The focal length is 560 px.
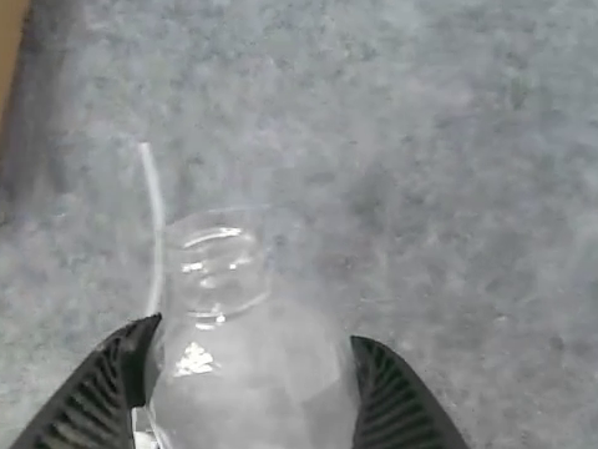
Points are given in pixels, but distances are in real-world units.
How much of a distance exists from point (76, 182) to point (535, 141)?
0.194 metres

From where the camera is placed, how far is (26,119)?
23.5 centimetres

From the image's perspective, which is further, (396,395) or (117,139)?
(117,139)

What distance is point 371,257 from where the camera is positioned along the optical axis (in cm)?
23.2

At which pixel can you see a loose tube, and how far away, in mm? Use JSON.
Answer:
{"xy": [155, 191], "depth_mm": 232}

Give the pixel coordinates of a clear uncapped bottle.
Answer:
[222,276]

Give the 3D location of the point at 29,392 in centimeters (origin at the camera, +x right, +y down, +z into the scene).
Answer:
(-10.5, 6.5, 21.2)

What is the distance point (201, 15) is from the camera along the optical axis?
0.815 ft

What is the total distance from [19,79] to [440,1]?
0.185m

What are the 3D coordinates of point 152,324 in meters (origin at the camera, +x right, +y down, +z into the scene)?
(-0.036, 0.025, 0.136)

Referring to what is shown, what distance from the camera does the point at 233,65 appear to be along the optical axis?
0.245 meters

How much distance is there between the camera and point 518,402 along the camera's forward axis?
22.5 cm

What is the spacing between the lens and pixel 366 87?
24.7 cm

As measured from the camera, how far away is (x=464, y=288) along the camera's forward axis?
0.761 feet

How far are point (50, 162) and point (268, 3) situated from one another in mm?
116

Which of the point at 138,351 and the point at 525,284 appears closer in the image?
the point at 138,351

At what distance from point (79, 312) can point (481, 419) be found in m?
0.165

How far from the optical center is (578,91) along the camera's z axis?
25.3 centimetres

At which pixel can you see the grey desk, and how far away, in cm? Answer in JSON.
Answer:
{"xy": [465, 140], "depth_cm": 24.5}
